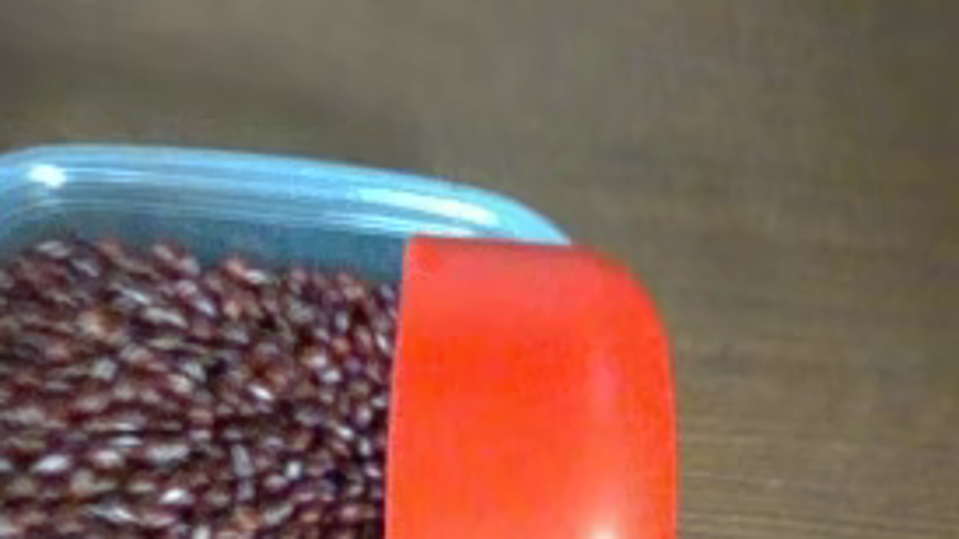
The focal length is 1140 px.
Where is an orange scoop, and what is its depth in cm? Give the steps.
Location: (530, 418)
Edge pixels: (385, 507), (672, 522)
Apparent size = √((672 − 385)² + (522 − 507)²) = 287 px
Real size ≈ 2.7 cm
Distance from the camera = focal length × real size ÷ apparent size = 1140 × 2.7 ÷ 287 = 10.7 cm
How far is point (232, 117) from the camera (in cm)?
32.7
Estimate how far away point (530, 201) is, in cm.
34.8
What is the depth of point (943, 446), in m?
0.375
